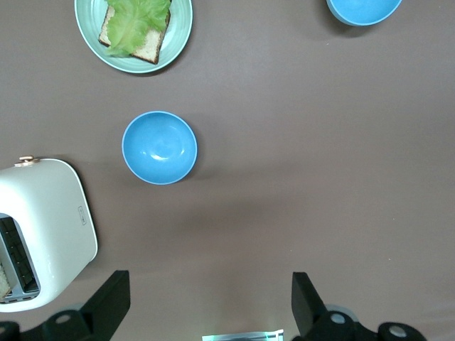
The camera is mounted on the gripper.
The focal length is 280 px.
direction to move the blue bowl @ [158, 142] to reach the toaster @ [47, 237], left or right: left
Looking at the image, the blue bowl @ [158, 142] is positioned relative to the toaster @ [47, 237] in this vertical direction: up.
